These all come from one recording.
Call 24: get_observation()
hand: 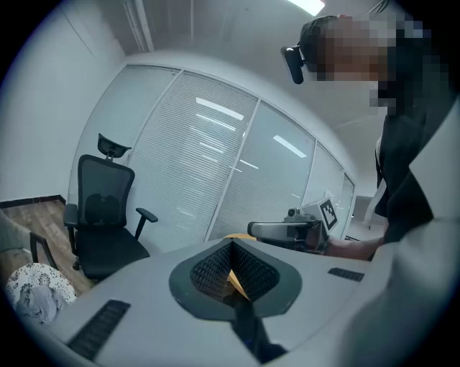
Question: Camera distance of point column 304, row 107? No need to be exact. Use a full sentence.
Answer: From the look of it, point column 304, row 107 is 1.4 m from the camera.

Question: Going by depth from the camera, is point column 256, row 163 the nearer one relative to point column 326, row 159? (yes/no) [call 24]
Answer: Yes.

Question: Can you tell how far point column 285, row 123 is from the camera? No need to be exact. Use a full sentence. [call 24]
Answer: Point column 285, row 123 lies at roughly 1.3 m from the camera.

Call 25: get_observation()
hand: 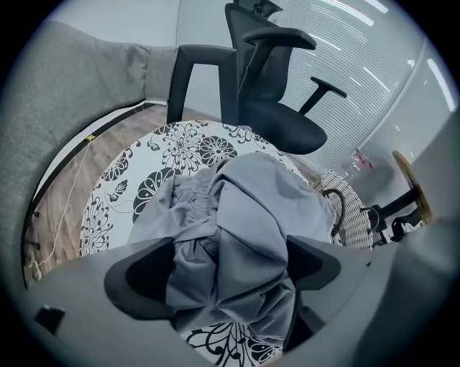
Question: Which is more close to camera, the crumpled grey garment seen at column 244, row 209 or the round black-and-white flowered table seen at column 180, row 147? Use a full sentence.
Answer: Looking at the crumpled grey garment seen at column 244, row 209 and the round black-and-white flowered table seen at column 180, row 147, what sits nearer the lens is the crumpled grey garment.

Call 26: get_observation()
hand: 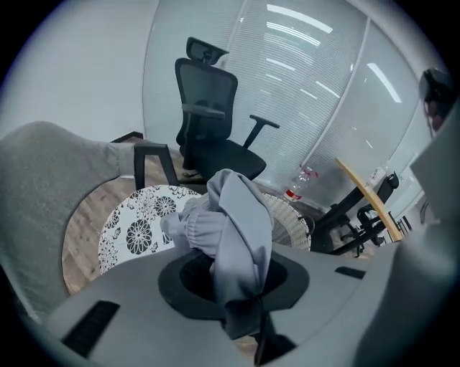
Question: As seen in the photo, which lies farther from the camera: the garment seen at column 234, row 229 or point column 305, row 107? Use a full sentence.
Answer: Looking at the garment seen at column 234, row 229 and point column 305, row 107, the one further back is point column 305, row 107.

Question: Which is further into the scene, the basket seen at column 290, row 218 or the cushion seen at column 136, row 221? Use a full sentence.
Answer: Seen from the camera, of the basket seen at column 290, row 218 and the cushion seen at column 136, row 221 the further one is the basket.

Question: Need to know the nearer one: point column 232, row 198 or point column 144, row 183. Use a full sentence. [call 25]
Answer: In the comparison between point column 232, row 198 and point column 144, row 183, the closer to the camera is point column 232, row 198.

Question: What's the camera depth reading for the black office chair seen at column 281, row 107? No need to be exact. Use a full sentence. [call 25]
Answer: The black office chair seen at column 281, row 107 is at a depth of 0.6 m.

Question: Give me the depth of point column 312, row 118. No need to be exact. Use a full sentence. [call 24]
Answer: The distance from the camera to point column 312, row 118 is 1.4 m.

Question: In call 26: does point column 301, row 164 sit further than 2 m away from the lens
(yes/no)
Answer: No.

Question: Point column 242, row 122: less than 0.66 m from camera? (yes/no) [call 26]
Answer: No.

